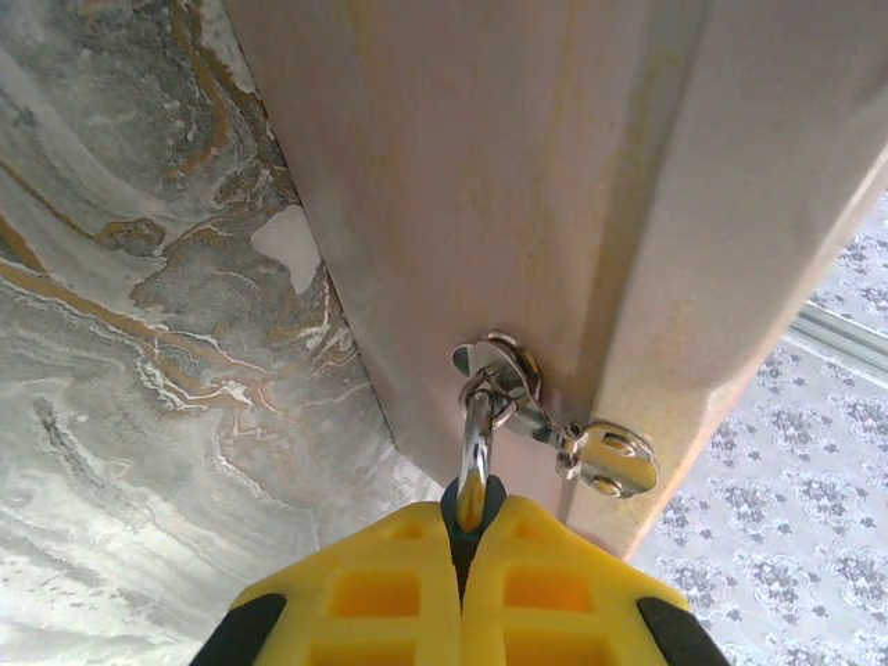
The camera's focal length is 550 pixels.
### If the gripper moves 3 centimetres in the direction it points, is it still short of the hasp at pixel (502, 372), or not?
No

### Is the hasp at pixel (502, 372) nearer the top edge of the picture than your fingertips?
Yes.

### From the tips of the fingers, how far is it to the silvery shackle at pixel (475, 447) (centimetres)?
It measures 1.7 centimetres.

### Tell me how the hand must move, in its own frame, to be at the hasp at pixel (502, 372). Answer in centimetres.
Go 0.8 centimetres to the right, 2.4 centimetres up and 1.5 centimetres forward.

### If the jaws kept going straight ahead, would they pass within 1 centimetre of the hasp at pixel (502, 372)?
No

